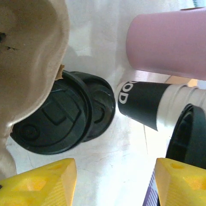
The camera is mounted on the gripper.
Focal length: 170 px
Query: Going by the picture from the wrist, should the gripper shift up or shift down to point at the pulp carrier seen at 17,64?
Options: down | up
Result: up
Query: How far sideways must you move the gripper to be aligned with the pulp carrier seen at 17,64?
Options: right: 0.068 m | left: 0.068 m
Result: left: 0.068 m
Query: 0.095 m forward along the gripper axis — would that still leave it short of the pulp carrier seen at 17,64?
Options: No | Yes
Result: No
